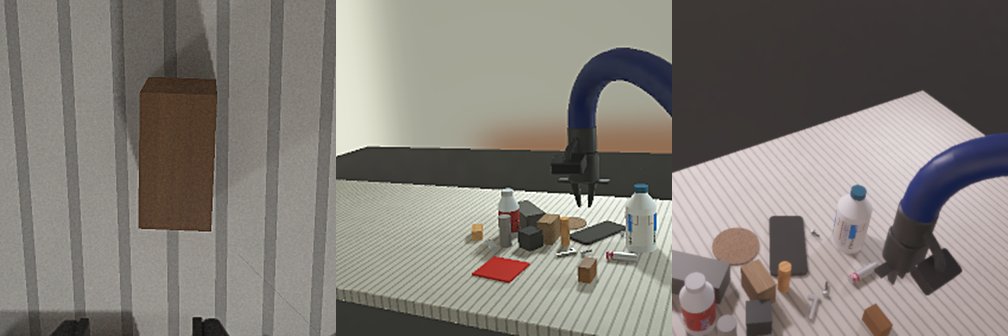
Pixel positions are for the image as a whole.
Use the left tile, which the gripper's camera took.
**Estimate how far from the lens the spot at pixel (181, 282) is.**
Around 26.5 cm.

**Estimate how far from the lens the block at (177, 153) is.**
Around 21.4 cm.

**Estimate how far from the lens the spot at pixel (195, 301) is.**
Around 26.7 cm.

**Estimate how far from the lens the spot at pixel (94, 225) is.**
Around 26.0 cm.

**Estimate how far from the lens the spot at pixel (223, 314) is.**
Around 26.8 cm.

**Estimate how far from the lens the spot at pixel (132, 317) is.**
Around 27.1 cm.

